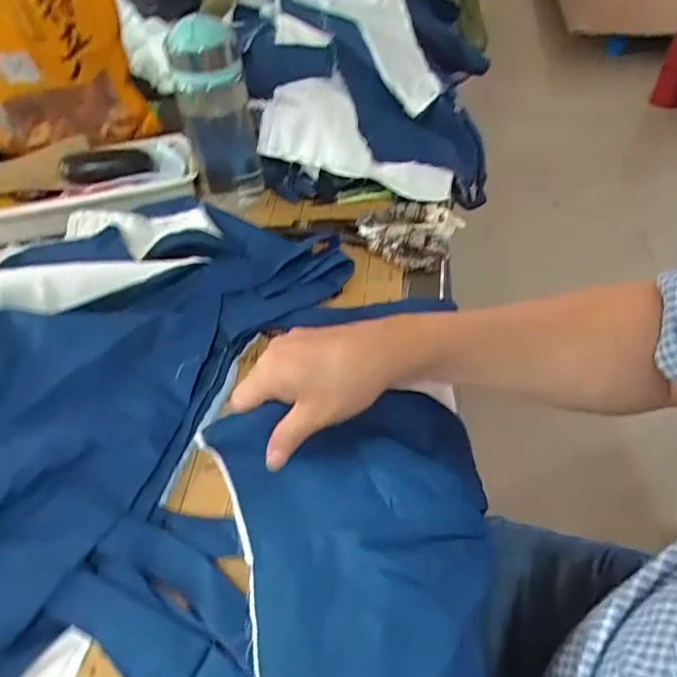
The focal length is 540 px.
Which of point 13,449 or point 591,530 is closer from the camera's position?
point 13,449

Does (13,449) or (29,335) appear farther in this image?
(29,335)

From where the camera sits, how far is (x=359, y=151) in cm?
53.0

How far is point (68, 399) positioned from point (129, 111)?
0.45m

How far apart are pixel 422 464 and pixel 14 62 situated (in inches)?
22.11

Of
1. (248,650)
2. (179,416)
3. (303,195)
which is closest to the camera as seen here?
(248,650)

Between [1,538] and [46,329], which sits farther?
[46,329]

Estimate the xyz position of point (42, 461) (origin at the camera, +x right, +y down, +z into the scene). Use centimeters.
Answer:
(-19.2, 8.0, 35.3)

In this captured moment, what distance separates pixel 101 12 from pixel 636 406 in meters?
0.61

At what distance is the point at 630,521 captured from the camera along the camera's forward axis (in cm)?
109.5

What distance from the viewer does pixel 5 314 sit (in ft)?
1.36

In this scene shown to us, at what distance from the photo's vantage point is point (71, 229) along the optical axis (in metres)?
0.53

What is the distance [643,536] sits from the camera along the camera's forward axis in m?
1.08

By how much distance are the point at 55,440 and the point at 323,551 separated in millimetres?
191

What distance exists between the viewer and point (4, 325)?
0.41 meters

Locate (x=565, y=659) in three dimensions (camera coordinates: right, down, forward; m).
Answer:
(0.139, 0.197, 0.334)

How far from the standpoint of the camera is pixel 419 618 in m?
0.31

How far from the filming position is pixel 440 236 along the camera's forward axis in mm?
528

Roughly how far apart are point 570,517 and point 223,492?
3.174 ft

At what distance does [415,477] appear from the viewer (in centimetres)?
35.5

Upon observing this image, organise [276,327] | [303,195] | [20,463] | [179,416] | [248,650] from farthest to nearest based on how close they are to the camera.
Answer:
[303,195]
[276,327]
[179,416]
[20,463]
[248,650]

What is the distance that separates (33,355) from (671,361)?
43.3cm

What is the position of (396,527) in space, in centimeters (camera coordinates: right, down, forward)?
(3.6, 11.7, 33.6)
